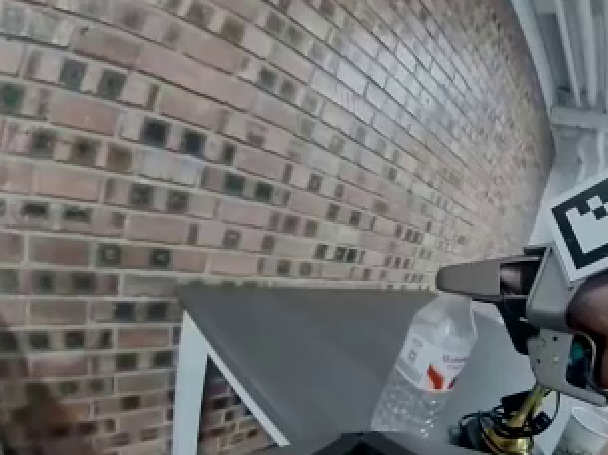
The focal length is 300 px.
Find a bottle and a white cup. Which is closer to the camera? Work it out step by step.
Bottle: pixel (436, 345), depth: about 29.0 cm
White cup: pixel (588, 429), depth: about 32.6 cm
Comparison: 29.0 < 32.6
Closer: bottle
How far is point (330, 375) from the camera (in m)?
0.466
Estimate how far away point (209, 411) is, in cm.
78.5
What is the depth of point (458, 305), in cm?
29.9
